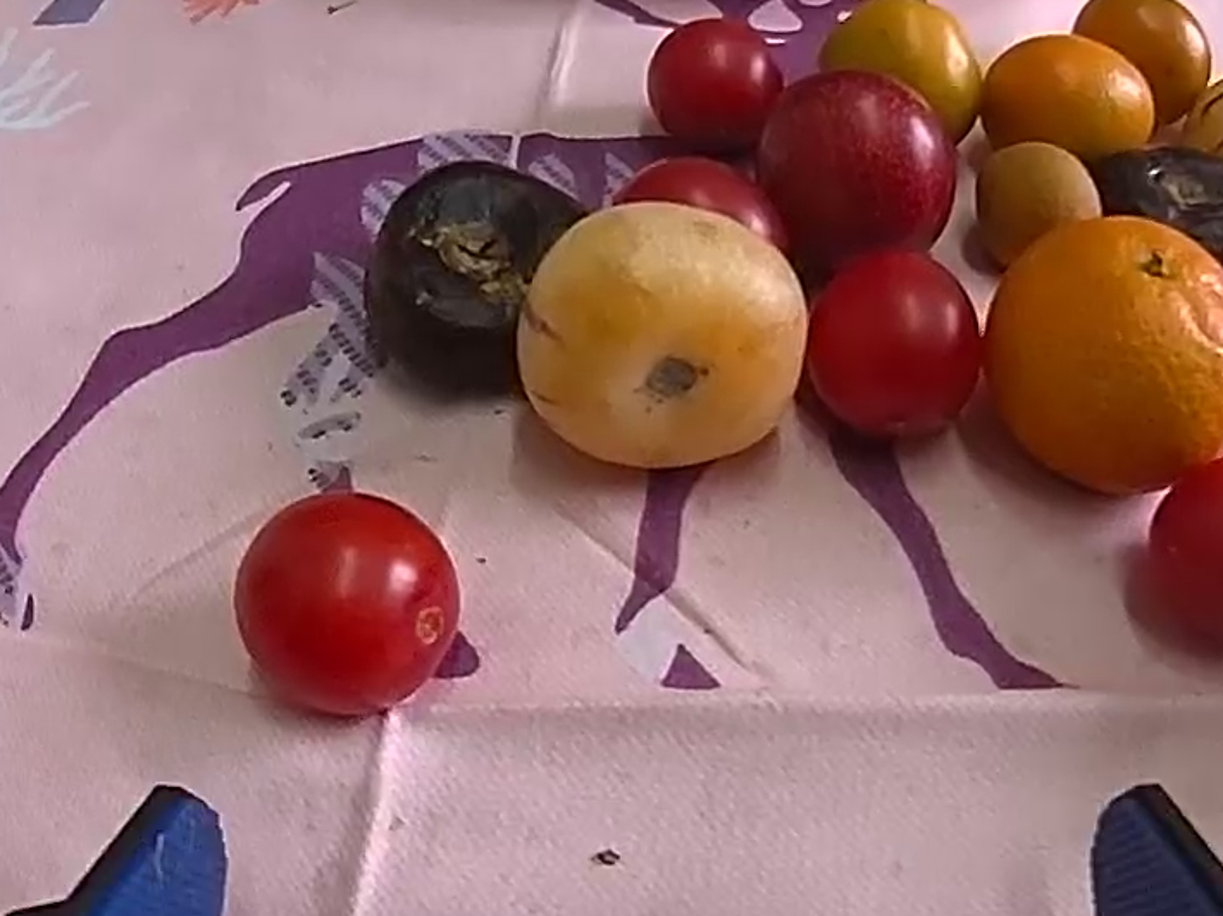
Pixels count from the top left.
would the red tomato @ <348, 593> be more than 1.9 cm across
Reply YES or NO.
YES
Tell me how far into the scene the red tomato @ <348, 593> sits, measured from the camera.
around 12.9 cm
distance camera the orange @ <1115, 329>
around 14.5 cm
